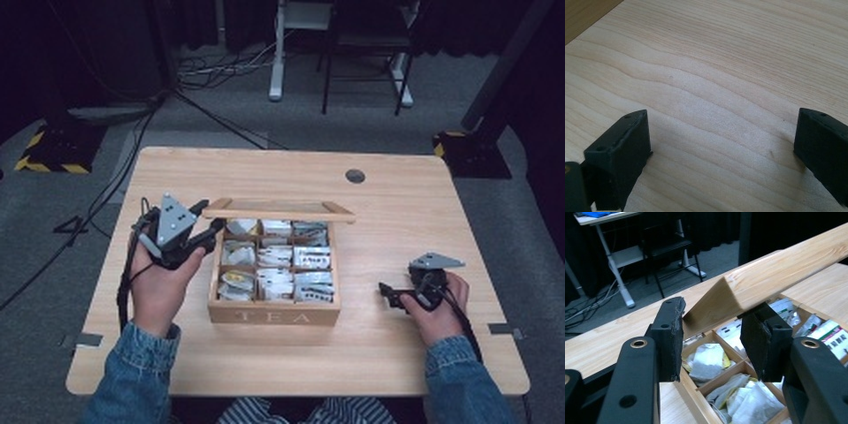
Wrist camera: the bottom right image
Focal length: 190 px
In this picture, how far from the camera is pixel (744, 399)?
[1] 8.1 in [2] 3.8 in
1

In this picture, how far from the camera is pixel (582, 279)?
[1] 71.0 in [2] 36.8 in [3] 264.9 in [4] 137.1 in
1

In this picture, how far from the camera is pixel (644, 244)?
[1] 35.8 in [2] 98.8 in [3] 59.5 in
3

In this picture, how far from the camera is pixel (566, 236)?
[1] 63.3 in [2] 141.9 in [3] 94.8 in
1

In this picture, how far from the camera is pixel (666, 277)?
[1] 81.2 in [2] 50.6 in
1

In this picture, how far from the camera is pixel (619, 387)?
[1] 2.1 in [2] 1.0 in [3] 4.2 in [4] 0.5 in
1

